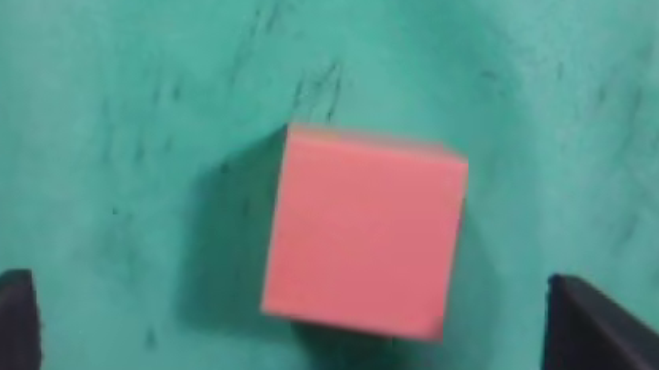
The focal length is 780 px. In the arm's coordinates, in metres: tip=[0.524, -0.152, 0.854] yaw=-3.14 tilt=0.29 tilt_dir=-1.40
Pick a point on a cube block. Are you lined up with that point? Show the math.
Cube block: pixel (366, 232)
Where the gripper would land: (288, 250)
Gap right in the image ≈ 0.013 m
Gap up in the image ≈ 0.003 m
Image right, in the arm's axes = (cos(yaw), sin(yaw)) = (cos(-3.14), sin(-3.14)) = (-1.000, -0.002)
Image up, in the arm's axes = (-sin(yaw), cos(yaw)) = (0.002, -1.000)
Move = gap right × image right + gap up × image up = 0.013 × (-1.000, -0.002) + 0.003 × (0.002, -1.000) = (-0.013, -0.003) m
Target = tip + move = (0.524, -0.152) + (-0.013, -0.003) = (0.511, -0.155) m
Length of the move = √((-0.013)² + (-0.003)²) = 0.013 m
Lined up (within 0.02 m)? 0.013 < 0.02, so yes
